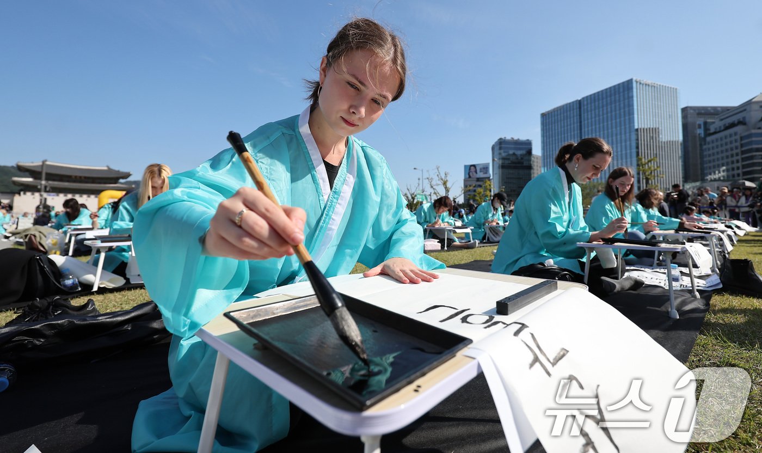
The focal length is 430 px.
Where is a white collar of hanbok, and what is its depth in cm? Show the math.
Position in the image: (326, 192)
Edges: (308, 106), (318, 267)
Apparent size = √((318 - 308)² + (267 - 106)²) = 161 px
True size ≈ 39.6 cm
Distance = focal length × true size / apparent size = 430 × 39.6 / 161 = 105.8 cm
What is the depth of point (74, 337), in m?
1.494
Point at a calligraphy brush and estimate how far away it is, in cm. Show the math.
Position in the image: (310, 268)
Edges: (230, 133), (367, 363)
Apparent size = √((367 - 230)² + (363 - 133)²) = 268 px
True size ≈ 33.0 cm
Distance = focal length × true size / apparent size = 430 × 33.0 / 268 = 52.9 cm
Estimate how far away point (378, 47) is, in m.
0.966
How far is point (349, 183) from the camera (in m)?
1.102
